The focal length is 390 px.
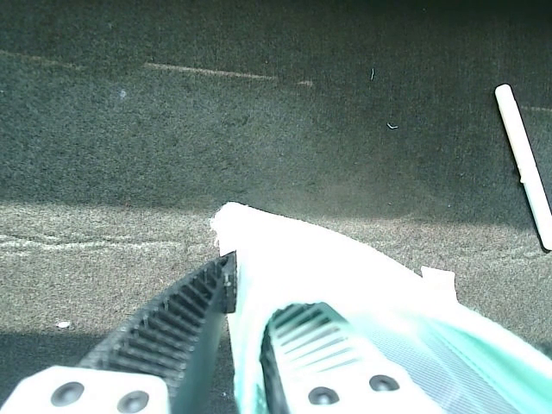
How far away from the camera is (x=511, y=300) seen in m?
0.266

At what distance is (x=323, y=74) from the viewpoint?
0.224 meters

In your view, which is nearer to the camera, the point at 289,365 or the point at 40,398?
the point at 40,398

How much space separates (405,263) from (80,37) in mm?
229

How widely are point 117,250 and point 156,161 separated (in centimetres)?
5.7

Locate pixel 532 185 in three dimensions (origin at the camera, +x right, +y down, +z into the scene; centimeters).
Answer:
(17.0, -1.0, 25.0)

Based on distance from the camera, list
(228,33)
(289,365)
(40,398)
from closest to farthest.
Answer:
(40,398), (289,365), (228,33)

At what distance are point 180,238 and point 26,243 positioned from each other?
0.280ft

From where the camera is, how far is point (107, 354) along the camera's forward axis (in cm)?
8.4

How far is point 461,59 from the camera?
231 millimetres

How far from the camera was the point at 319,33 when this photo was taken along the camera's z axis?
21.9cm

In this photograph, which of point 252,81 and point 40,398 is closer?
point 40,398

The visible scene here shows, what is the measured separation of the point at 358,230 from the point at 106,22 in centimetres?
18.4

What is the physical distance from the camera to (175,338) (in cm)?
9.3

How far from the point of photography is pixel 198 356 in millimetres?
96

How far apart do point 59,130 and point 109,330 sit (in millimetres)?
120

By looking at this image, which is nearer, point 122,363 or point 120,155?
point 122,363

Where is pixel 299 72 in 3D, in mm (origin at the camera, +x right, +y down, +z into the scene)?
(19, -73, 222)

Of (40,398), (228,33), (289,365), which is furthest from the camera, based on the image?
(228,33)

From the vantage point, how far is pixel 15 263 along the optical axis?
0.733 ft

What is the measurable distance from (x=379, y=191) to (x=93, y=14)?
0.616 feet

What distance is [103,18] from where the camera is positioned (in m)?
0.206

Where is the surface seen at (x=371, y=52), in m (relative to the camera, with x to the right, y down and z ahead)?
(0.060, -0.085, 0.224)
